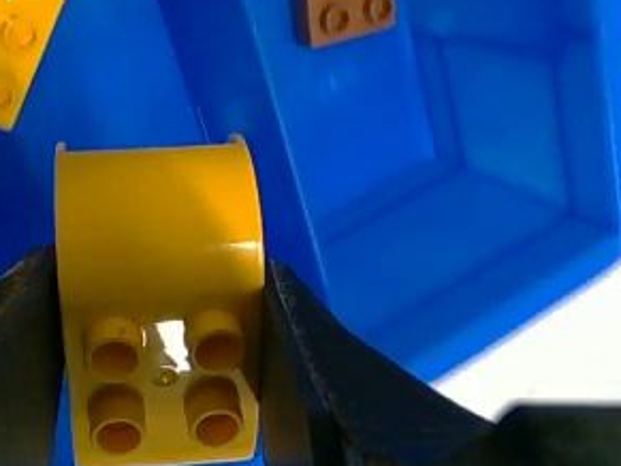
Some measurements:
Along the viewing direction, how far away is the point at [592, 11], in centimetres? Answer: 21.5
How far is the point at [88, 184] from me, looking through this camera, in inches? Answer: 4.8
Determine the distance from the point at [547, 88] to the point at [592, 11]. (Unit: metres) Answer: 0.031
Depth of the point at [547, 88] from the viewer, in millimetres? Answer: 241
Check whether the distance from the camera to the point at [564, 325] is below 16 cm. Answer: No
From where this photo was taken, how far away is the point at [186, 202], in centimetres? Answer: 12.5
